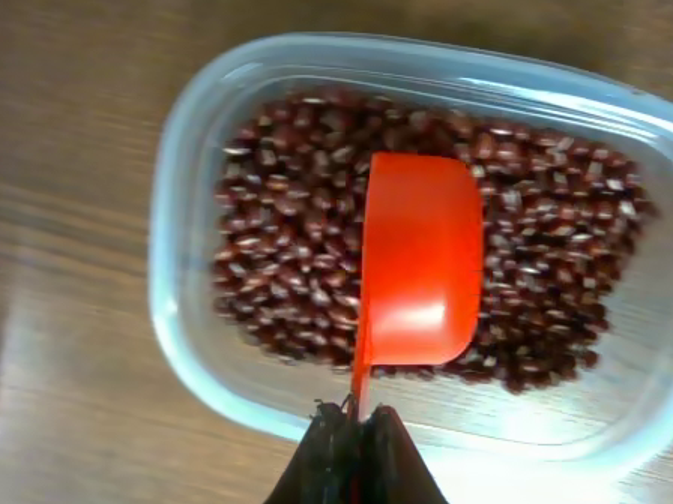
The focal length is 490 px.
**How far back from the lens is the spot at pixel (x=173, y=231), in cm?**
about 14.3 cm

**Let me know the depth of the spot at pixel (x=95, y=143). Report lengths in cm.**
about 21.8 cm

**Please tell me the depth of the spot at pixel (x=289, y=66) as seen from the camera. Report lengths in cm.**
about 12.6 cm

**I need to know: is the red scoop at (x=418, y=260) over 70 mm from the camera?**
yes

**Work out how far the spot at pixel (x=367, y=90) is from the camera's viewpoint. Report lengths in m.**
about 0.139 m

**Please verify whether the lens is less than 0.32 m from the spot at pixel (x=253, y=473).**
yes

